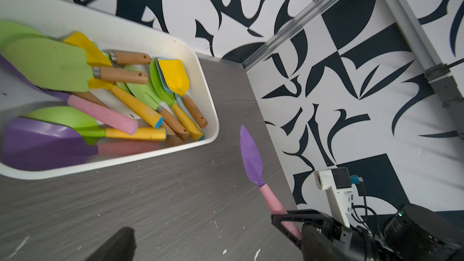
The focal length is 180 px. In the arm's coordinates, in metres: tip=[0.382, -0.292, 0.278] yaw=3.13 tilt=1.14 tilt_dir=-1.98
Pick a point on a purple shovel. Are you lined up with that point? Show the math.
Purple shovel: pixel (250, 153)
Spot straight below the gripper: (102, 243)
Offset right in the picture ≈ 0.171 m
Offset up in the picture ≈ 0.134 m
Picture right, in the arm's axes = (cos(yaw), sin(yaw)) = (cos(3.13), sin(3.13)) = (-1.000, 0.012)
Picture up, in the arm's axes = (-sin(yaw), cos(yaw)) = (-0.012, -1.000)
Move = offset right · picture right + offset up · picture up = 0.171 · (-1.000, 0.012) + 0.134 · (-0.012, -1.000) = (-0.173, -0.132) m
New position = tip + move = (0.382, -0.292) + (-0.173, -0.132) = (0.209, -0.424) m
Distance to move = √((-0.173)² + (-0.132)²) = 0.218 m
Lined up (within 0.02 m)? 0.218 ≥ 0.02, so no
